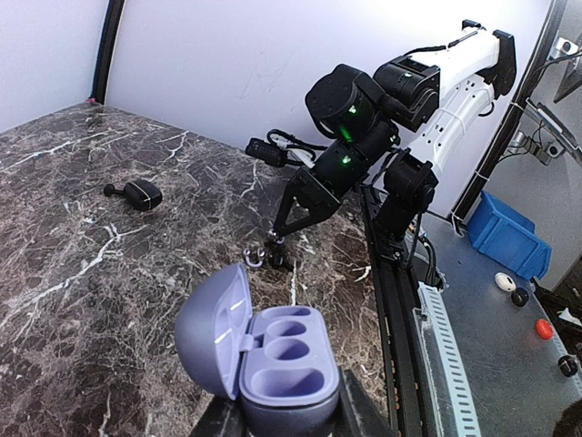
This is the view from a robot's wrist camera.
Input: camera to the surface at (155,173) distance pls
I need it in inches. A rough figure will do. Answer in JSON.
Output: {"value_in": 19}
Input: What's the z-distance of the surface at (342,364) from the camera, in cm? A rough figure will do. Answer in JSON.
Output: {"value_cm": 29}
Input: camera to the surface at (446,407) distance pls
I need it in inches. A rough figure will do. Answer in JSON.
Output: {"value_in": 11}
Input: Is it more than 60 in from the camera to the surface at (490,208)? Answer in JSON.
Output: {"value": false}
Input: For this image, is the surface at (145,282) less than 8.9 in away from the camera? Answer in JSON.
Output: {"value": false}
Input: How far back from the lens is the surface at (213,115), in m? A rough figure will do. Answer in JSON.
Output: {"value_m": 0.72}
